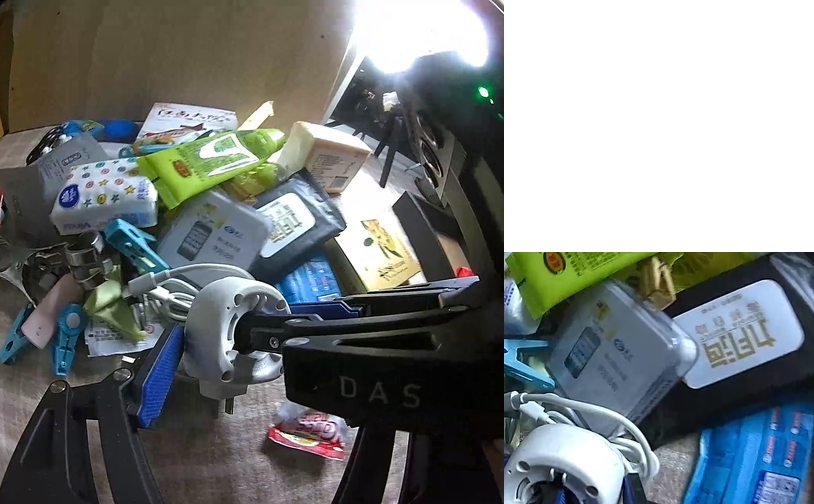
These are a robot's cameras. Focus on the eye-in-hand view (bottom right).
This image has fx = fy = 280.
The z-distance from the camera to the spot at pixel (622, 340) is 12.8 centimetres.
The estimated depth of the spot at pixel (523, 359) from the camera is 14.8 centimetres.
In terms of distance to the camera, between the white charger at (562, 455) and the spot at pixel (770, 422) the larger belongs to the spot at pixel (770, 422).
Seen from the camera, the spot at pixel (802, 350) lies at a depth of 12.6 centimetres.
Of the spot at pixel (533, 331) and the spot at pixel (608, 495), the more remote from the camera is the spot at pixel (533, 331).
